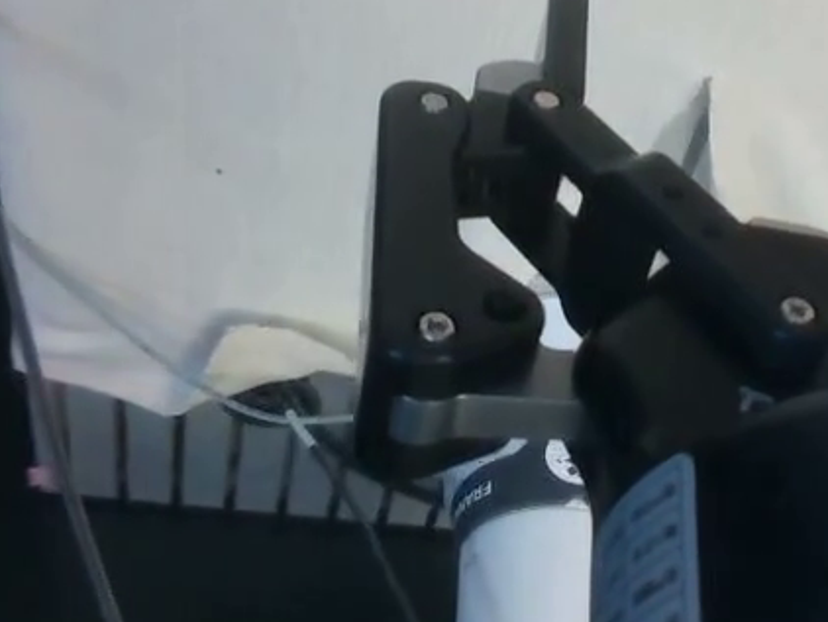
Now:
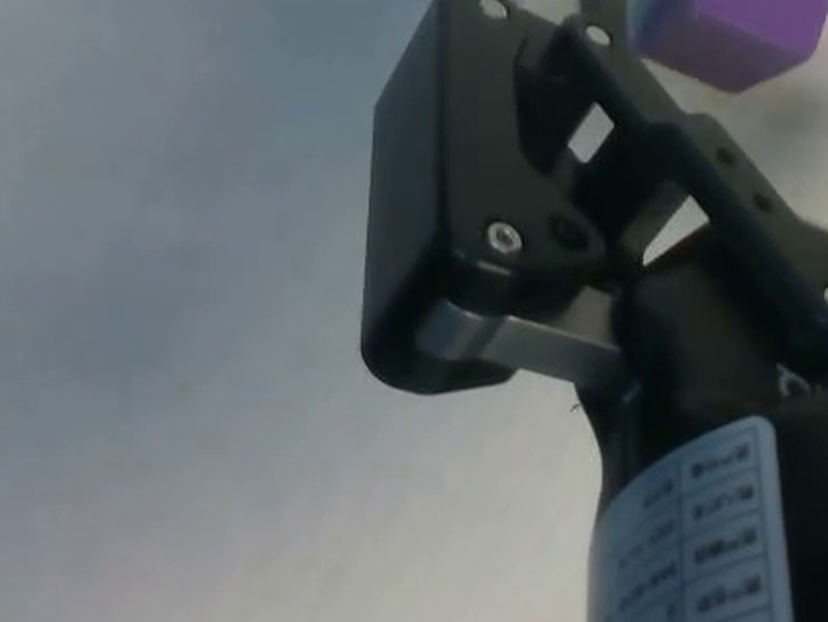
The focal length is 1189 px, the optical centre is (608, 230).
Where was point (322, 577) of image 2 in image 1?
[336, 99]
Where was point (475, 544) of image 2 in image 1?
[420, 59]
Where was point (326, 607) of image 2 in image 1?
[345, 121]
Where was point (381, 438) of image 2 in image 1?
out of view
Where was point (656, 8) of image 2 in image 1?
out of view
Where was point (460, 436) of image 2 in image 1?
out of view
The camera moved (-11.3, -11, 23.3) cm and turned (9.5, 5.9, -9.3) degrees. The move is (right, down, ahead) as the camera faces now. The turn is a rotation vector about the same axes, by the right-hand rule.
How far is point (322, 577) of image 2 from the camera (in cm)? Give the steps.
Same point in image 1: (336, 99)
Lens distortion: small
Corrected for the turn = (336, 99) rotated by (-9.5, -5.9, 9.3) degrees = (216, 242)
Disparity in y = 242 - 577 = -335 px
Pixels from centre = 242 - 230 = 12 px
Depth = (focal length * move down - pixels from centre * move ahead) / disparity = (1189 * (-11) - 12 * 23.3) / (-335) = (-13079 - 279.6) / (-335) = -13358.6 / (-335) = 39.9 cm
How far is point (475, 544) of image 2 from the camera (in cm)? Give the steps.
Same point in image 1: (420, 59)
Lens distortion: small
Corrected for the turn = (420, 59) rotated by (-9.5, -5.9, 9.3) degrees = (310, 217)
Disparity in y = 217 - 544 = -327 px
Pixels from centre = 217 - 230 = -13 px
Depth = (focal length * move down - pixels from centre * move ahead) / disparity = (1189 * (-11) - (-13) * 23.3) / (-327) = (-13079 - (-302.9)) / (-327) = -12776.1 / (-327) = 39.1 cm
